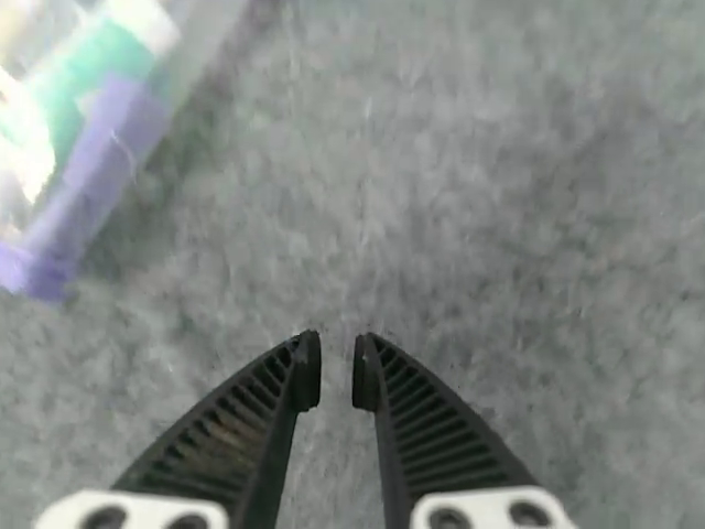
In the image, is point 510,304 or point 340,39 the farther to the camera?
point 340,39

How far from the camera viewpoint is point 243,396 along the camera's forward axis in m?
0.111

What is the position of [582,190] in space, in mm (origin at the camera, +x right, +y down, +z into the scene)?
(78, -27, 178)

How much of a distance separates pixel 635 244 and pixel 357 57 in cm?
12.1

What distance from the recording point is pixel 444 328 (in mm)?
162

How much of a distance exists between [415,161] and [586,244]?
6.6cm

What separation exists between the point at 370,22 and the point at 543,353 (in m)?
0.138

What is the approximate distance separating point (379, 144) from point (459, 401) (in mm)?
108

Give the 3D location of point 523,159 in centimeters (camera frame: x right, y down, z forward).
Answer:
(5.8, -3.8, 18.1)

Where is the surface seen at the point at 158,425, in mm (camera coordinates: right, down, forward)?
(-62, 48, 150)

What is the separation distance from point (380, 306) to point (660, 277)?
9.6 cm

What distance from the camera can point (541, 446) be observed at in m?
0.154

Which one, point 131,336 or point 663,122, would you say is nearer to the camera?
point 131,336

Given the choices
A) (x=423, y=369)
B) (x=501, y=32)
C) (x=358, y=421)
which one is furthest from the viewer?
(x=501, y=32)

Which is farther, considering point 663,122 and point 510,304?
point 663,122

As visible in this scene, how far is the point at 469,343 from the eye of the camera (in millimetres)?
161

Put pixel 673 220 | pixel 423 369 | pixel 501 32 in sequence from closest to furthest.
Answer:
pixel 423 369
pixel 673 220
pixel 501 32

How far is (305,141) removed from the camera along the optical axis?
0.584ft

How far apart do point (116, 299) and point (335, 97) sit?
10.3 centimetres

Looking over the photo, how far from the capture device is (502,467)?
3.17 inches

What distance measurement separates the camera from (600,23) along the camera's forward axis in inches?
7.86

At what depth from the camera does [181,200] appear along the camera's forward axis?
0.556 feet

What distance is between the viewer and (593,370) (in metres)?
0.161
